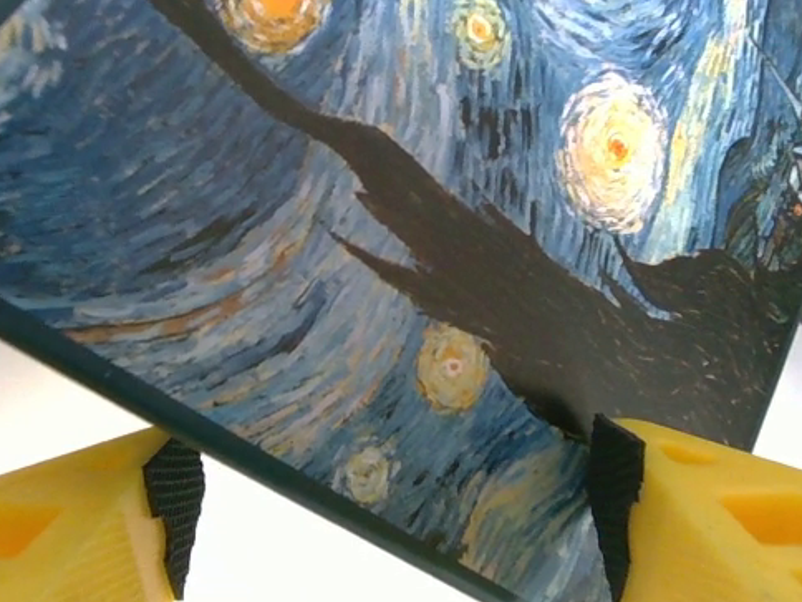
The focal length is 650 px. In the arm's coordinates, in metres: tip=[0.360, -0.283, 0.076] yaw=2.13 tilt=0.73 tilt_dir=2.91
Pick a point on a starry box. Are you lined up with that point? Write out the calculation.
Starry box: at (512, 150)
Going straight down, the gripper lands at: (392, 453)
Offset right in the picture ≈ 0.005 m
Offset up in the picture ≈ 0.043 m
Picture right, in the arm's axes = (cos(yaw), sin(yaw)) = (cos(2.13), sin(2.13)) = (-0.531, 0.848)
Picture up, in the arm's axes = (-sin(yaw), cos(yaw)) = (-0.848, -0.531)
Move = offset right * picture right + offset up * picture up = 0.005 * (-0.531, 0.848) + 0.043 * (-0.848, -0.531) = (-0.039, -0.019) m
Goal = tip + move = (0.360, -0.283) + (-0.039, -0.019) = (0.321, -0.302) m
Distance to move = sqrt((-0.039)^2 + (-0.019)^2) = 0.043 m
Lined up (within 0.02 m)? 0.043 >= 0.02, so no
